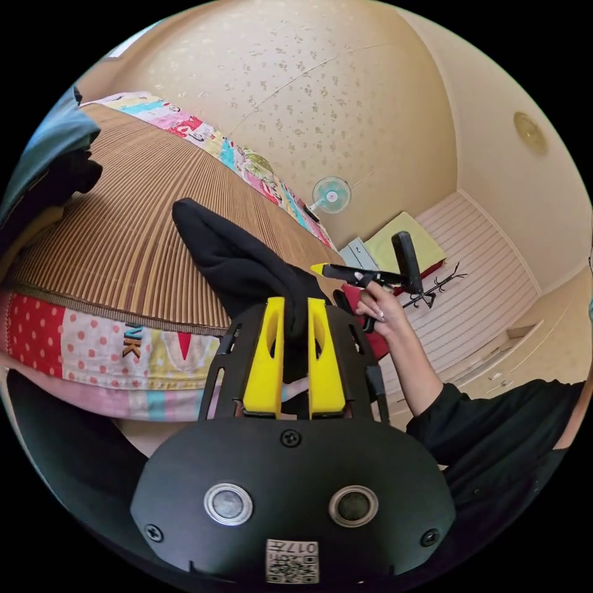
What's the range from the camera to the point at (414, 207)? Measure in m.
2.81m
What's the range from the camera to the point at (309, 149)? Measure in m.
1.61m
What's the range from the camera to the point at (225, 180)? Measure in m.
0.70m
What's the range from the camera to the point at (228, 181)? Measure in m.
0.72m
